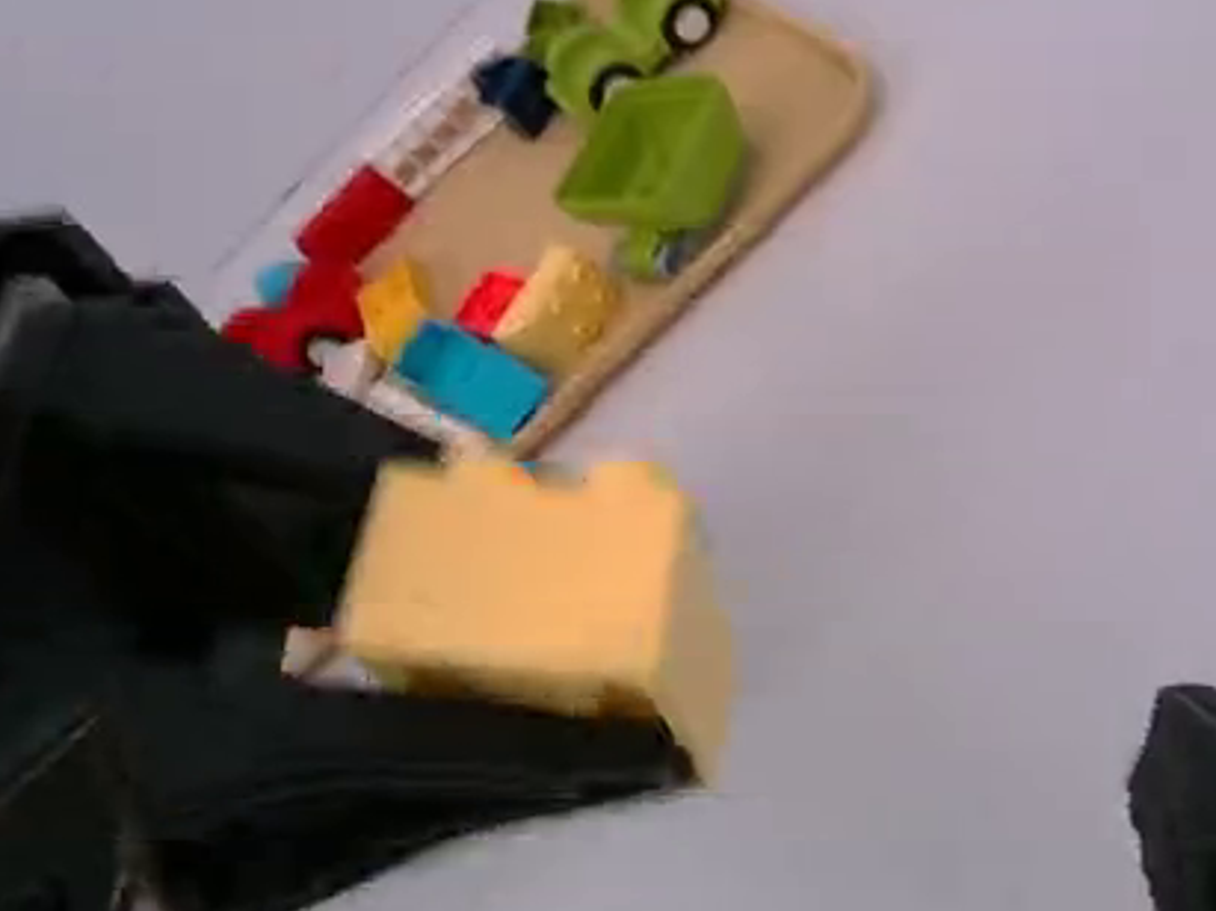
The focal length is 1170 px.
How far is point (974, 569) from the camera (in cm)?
33.1
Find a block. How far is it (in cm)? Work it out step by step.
Pixel: (560, 312)
Endpoints: (526, 363), (593, 261)
Apparent size = √((593 - 526)² + (363 - 261)²) = 122 px
True size ≈ 5.0 cm
Distance = focal length × true size / apparent size = 1170 × 5.0 / 122 = 48.0 cm
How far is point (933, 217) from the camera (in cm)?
41.5
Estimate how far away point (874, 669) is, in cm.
33.2
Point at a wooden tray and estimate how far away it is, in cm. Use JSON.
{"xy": [489, 214], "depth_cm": 60.5}
